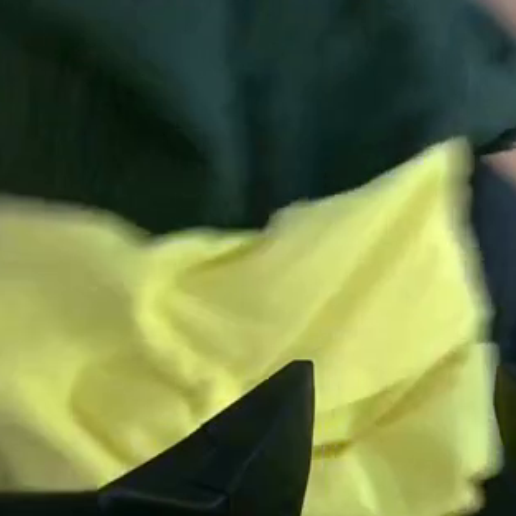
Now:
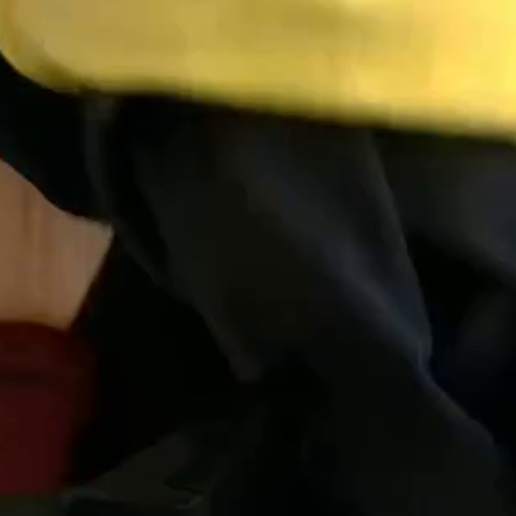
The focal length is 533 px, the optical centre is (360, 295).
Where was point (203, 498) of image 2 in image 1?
on the gripper
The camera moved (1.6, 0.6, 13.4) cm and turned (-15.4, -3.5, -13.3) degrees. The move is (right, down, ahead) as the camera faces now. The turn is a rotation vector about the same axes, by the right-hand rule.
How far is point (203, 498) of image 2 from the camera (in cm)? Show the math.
Match in image 1: it moves with the camera, so can't triangulate
Estimated depth ≈ 5.5 cm
